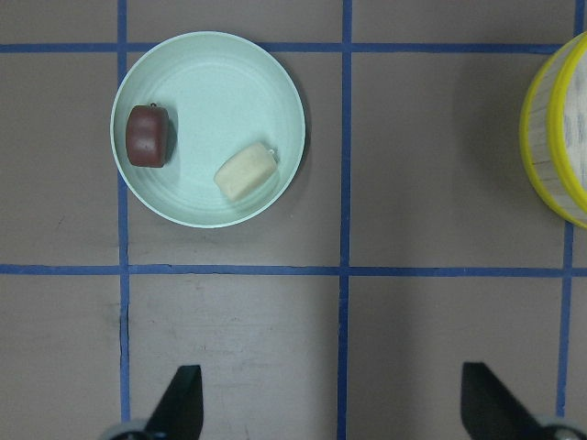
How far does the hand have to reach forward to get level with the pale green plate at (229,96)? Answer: 31 cm
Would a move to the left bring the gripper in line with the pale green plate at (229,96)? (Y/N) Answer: Y
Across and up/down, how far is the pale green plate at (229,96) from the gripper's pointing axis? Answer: 8 cm to the left / 16 cm up
